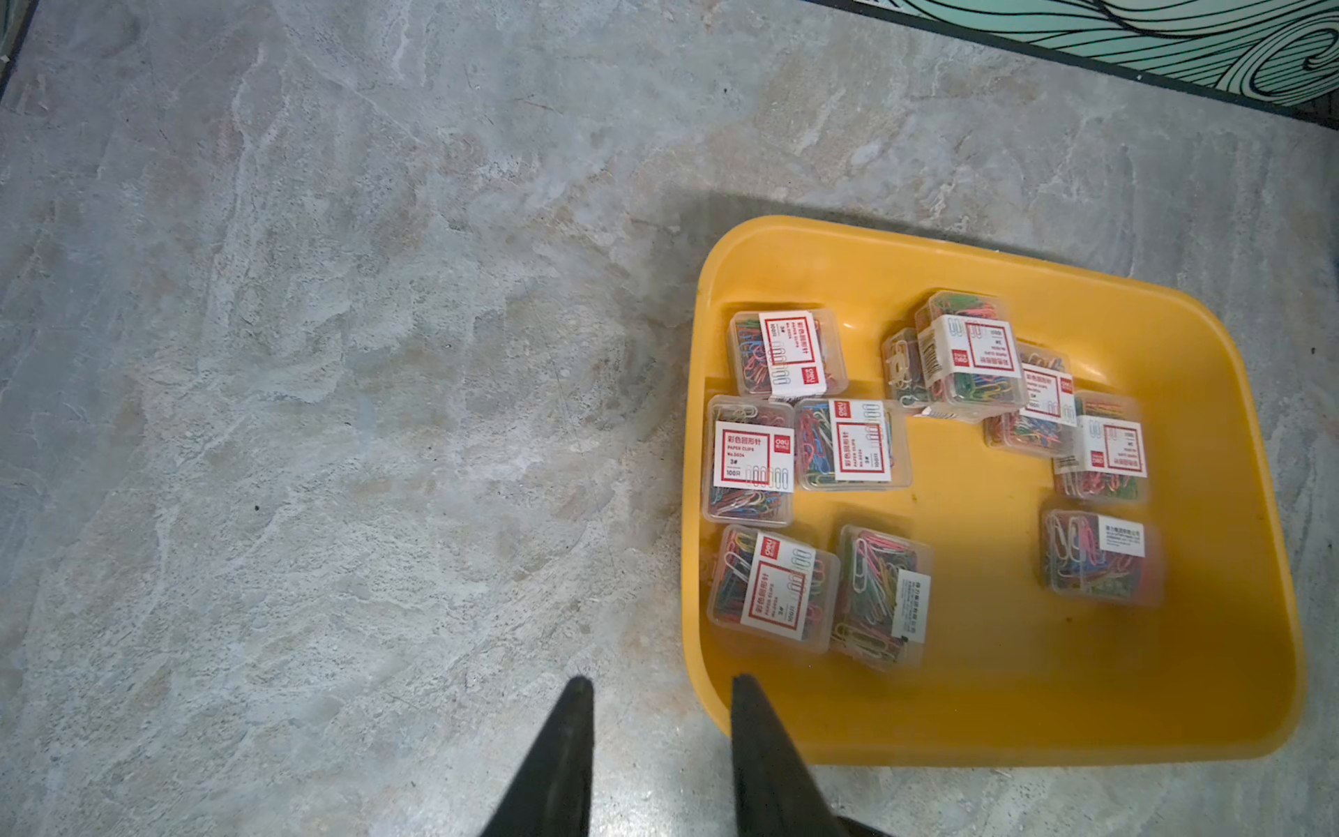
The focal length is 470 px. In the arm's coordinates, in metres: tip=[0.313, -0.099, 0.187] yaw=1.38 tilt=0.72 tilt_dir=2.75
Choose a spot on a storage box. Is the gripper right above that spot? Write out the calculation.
Storage box: pixel (1014, 696)
Where the gripper would land: (607, 599)
Offset right in the image ≈ 0.248 m
Offset up in the image ≈ -0.055 m
Image right, in the arm's axes = (cos(yaw), sin(yaw)) = (cos(1.38), sin(1.38)) = (0.190, 0.982)
Image up, in the arm's axes = (-sin(yaw), cos(yaw)) = (-0.982, 0.190)
Move = offset right × image right + offset up × image up = 0.248 × (0.190, 0.982) + (-0.055) × (-0.982, 0.190) = (0.101, 0.233) m
Target = tip + move = (0.313, -0.099) + (0.101, 0.233) = (0.414, 0.134) m
Length of the move = √(0.101² + 0.233²) = 0.254 m
Lined up (within 0.02 m)? 0.254 ≥ 0.02, so no
